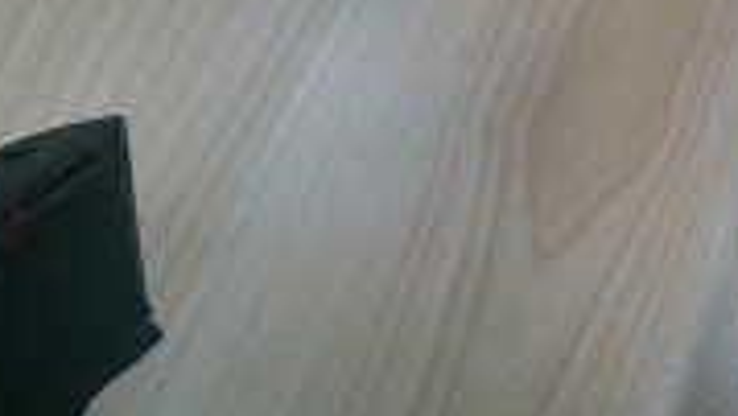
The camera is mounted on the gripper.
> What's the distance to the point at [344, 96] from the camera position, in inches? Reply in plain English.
The picture puts the point at [344, 96] at a depth of 6 inches.
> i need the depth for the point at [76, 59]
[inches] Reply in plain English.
The depth at the point at [76, 59] is 7 inches.
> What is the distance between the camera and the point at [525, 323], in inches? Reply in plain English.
The distance from the camera to the point at [525, 323] is 6 inches.
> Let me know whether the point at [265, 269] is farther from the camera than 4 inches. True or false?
True.
